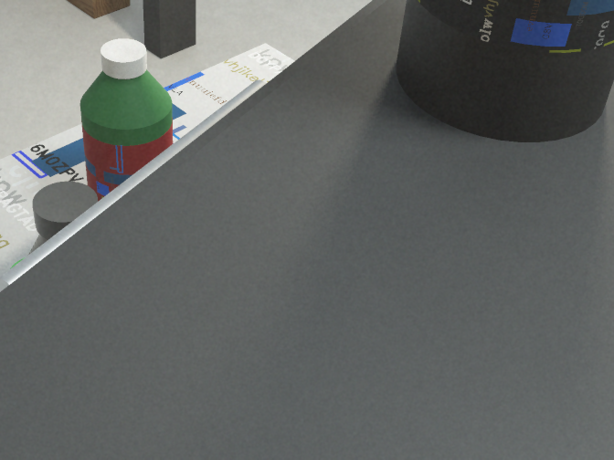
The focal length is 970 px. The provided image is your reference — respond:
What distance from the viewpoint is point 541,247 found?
0.33 m

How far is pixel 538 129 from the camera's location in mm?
367

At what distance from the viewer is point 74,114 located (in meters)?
2.35

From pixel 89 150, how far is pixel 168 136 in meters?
0.06

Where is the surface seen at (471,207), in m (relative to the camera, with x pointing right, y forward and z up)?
(0.058, 0.339, 0.008)

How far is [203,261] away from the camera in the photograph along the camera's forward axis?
308 millimetres

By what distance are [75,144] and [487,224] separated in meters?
0.53

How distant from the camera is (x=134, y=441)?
0.26m

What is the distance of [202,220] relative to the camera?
0.32 metres

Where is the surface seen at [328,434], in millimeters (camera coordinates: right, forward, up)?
(6, 262, -56)

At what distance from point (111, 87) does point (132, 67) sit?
20 millimetres

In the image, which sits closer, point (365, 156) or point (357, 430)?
point (357, 430)

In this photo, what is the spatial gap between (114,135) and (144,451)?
43.0 cm

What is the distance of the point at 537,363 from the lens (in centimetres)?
28.7

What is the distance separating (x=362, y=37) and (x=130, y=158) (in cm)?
29.1

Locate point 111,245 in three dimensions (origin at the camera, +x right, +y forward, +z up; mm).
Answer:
(-63, 310, -5)

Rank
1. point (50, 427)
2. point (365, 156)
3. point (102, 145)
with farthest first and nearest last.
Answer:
point (102, 145), point (365, 156), point (50, 427)

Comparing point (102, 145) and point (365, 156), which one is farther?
point (102, 145)

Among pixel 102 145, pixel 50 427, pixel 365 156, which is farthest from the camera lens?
pixel 102 145

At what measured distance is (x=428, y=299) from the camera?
0.30 m

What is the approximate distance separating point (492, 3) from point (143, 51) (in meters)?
0.36

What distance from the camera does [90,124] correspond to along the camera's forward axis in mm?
660
